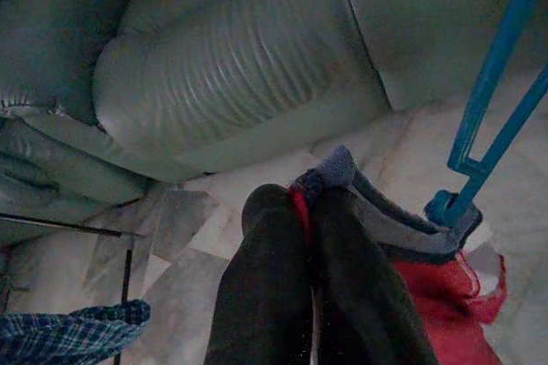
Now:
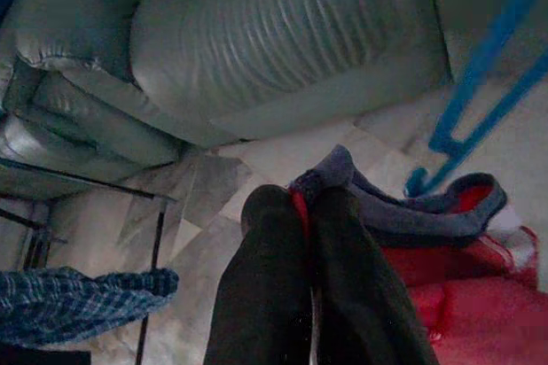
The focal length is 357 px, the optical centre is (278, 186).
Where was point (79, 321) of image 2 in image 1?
[53, 359]
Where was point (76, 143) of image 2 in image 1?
[38, 186]
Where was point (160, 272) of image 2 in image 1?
[131, 304]
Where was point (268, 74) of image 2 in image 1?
[226, 113]
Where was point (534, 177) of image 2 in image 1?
hidden
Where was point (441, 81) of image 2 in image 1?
[382, 112]
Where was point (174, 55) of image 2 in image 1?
[136, 99]
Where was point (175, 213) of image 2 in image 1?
[143, 250]
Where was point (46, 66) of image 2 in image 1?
[8, 114]
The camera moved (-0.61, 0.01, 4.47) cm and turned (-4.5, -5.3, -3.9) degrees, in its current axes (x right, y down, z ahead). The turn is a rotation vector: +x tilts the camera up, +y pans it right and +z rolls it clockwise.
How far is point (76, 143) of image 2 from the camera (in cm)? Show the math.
Same point in image 1: (38, 186)
Lens distortion: small
With the camera's turn undone = (38, 186) rotated by (4.5, 5.3, 3.9) degrees = (84, 144)
Parallax in x = 84 - 76 = 8 px, too small to triangulate
Depth by eye: about 92.5 cm
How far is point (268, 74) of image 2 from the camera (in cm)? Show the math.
Same point in image 1: (226, 113)
Lens distortion: small
With the camera's turn undone = (226, 113) rotated by (4.5, 5.3, 3.9) degrees = (265, 82)
Parallax in y = 82 - 74 = 8 px, too small to triangulate
Depth by eye: about 57.2 cm
